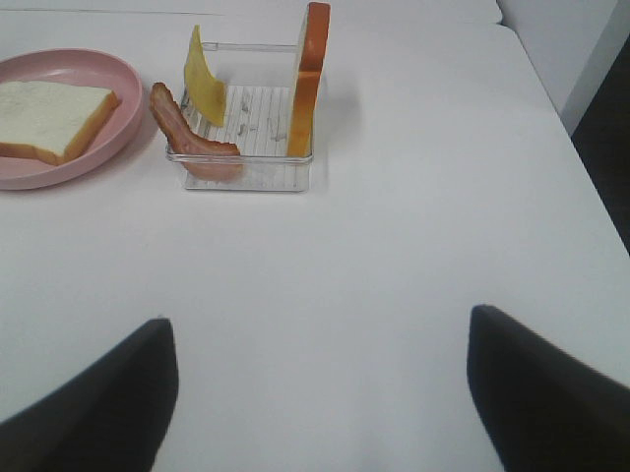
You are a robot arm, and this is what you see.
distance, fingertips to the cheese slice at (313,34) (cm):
35
